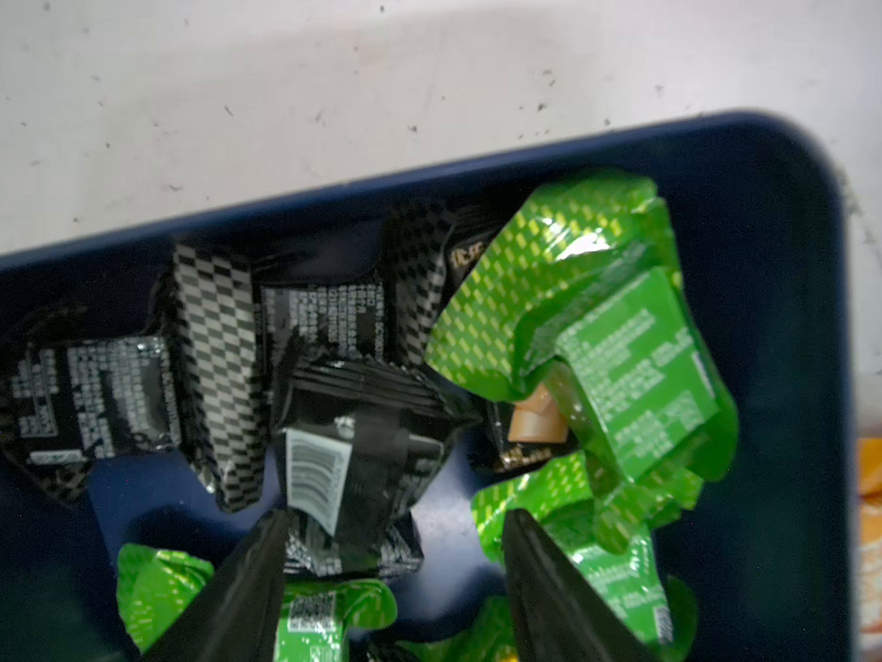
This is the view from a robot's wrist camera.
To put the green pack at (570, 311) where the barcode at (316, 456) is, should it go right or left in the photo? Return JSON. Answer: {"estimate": "left"}
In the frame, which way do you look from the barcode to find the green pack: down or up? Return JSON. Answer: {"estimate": "up"}
